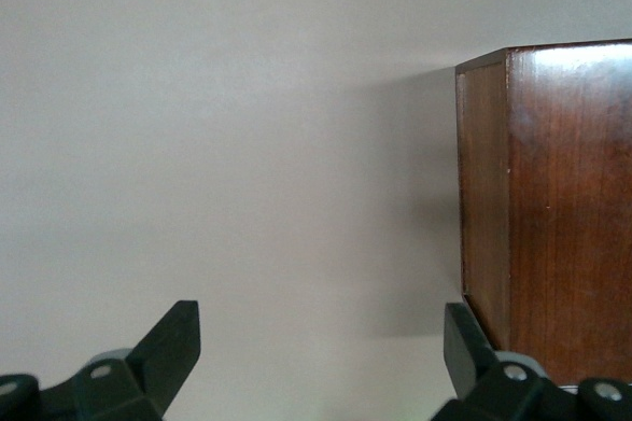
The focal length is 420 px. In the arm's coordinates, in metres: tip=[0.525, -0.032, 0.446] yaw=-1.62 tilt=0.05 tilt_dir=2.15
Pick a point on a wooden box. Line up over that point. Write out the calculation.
Wooden box: at (573, 132)
Where the gripper would land: (353, 173)
Error right in the image ≈ 0.212 m
Error up in the image ≈ 0.063 m
Image right, in the arm's axes = (cos(yaw), sin(yaw)) = (cos(-1.62), sin(-1.62)) = (-0.049, -0.999)
Image up, in the arm's axes = (-sin(yaw), cos(yaw)) = (0.999, -0.049)
Move = error right * image right + error up * image up = 0.212 * (-0.049, -0.999) + 0.063 * (0.999, -0.049) = (0.053, -0.215) m
Goal = tip + move = (0.525, -0.032) + (0.053, -0.215) = (0.578, -0.247) m
Distance to move = sqrt(0.053^2 + (-0.215)^2) = 0.221 m
Lined up before the move (within 0.02 m)? 0.221 >= 0.02, so no
